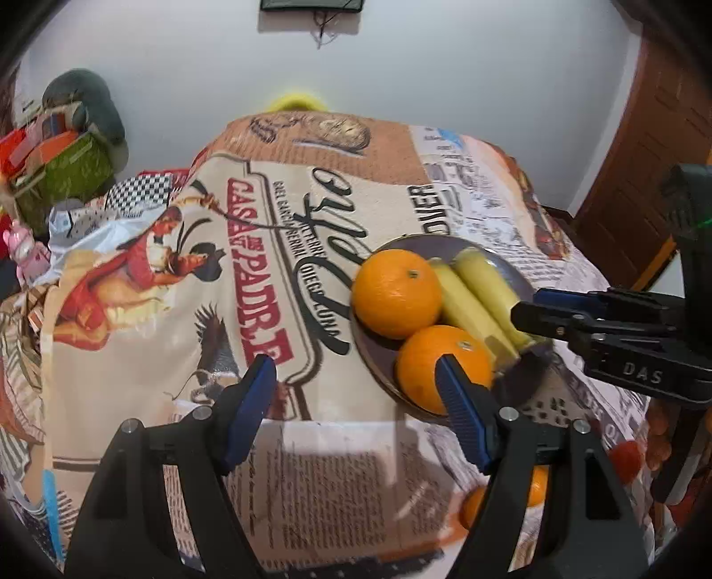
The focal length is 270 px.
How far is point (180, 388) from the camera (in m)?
0.149
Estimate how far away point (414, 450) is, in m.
0.155
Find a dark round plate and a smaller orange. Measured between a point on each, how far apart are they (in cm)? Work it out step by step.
Dark round plate: at (515, 386), depth ≈ 18.8 cm
Smaller orange: at (396, 294), depth ≈ 17.7 cm
Offset across the image ≈ 13.0 cm
Depth offset = 18.8 - 17.7 = 1.1 cm
Straight-line distance = √(offset across the image² + depth offset²) = √(13.0² + 1.1²) = 13.0 cm
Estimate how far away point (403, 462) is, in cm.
14.9
